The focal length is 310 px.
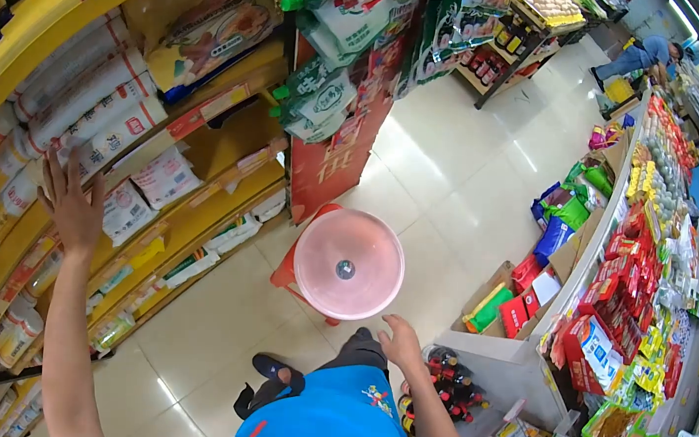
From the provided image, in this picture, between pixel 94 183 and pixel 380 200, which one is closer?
pixel 94 183

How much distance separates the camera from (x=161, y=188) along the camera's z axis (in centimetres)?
56.5

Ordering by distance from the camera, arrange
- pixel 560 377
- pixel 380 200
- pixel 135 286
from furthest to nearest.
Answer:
pixel 380 200, pixel 135 286, pixel 560 377

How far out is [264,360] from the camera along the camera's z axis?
48.88 inches

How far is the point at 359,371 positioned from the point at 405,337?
17.5 cm

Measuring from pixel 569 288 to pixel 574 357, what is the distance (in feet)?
0.783

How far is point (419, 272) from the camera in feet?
5.006

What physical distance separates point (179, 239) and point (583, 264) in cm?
137.7

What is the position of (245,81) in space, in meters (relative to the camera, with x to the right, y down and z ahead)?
(-0.170, -0.238, 0.462)

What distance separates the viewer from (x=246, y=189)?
93.8cm

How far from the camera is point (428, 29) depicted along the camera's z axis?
0.530 metres

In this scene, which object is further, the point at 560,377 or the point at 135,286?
the point at 135,286

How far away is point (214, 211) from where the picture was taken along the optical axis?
90.1cm

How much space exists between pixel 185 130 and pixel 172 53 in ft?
0.450

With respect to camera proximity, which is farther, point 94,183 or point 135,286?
point 135,286

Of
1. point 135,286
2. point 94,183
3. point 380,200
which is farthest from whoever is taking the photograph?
point 380,200

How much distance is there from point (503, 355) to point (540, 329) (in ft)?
0.781

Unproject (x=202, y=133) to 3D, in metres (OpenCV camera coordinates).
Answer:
(-0.363, -0.227, 0.689)

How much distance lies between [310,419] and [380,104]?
0.855 meters

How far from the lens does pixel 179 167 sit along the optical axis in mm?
575

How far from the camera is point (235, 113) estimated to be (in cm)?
70.4

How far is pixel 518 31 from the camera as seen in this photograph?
4.493ft

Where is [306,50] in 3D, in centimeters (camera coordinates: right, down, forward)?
(-6.4, -27.8, 44.3)
